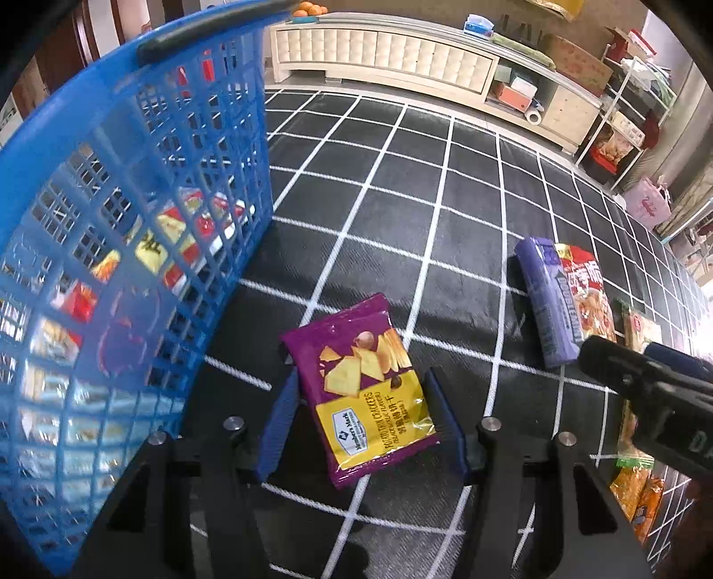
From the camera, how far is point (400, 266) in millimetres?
147

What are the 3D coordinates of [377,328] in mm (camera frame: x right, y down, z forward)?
(7, 13, 114)

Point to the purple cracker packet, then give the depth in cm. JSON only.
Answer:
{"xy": [361, 392], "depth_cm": 10.3}

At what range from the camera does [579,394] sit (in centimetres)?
11.9

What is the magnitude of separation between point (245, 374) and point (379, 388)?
0.209 feet

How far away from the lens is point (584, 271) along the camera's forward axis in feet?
0.50

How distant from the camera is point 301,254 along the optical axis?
0.482 ft

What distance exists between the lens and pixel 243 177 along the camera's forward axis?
4.27 inches

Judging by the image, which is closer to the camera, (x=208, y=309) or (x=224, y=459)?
(x=224, y=459)

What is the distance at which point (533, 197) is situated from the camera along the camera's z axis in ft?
0.61

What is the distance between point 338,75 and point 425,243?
142.6 centimetres

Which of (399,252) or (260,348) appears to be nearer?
(260,348)

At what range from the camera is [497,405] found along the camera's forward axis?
0.12 m

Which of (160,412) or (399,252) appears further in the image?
(399,252)

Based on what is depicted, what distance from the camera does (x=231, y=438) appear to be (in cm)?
6.4

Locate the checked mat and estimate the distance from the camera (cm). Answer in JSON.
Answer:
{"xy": [468, 187], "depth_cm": 18.0}

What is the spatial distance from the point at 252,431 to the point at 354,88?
146.5cm

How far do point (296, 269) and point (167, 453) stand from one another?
0.11 meters

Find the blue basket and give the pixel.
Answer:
(134, 178)

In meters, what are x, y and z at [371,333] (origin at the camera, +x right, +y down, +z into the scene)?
(0.004, 0.015, 0.113)
